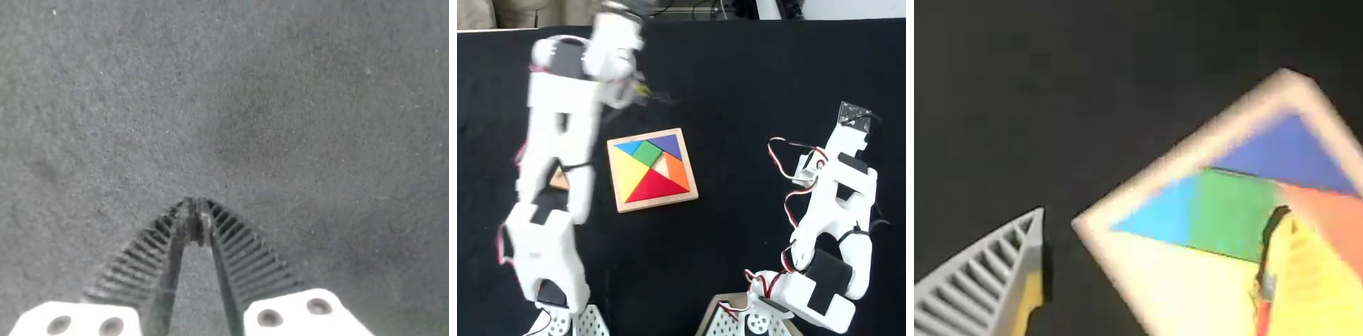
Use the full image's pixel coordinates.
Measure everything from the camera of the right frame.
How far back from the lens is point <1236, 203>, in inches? 10.7 inches
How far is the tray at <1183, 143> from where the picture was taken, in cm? 27.2 centimetres
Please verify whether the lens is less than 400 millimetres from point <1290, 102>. yes
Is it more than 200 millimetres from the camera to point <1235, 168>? yes
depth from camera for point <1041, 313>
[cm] 27.6 centimetres
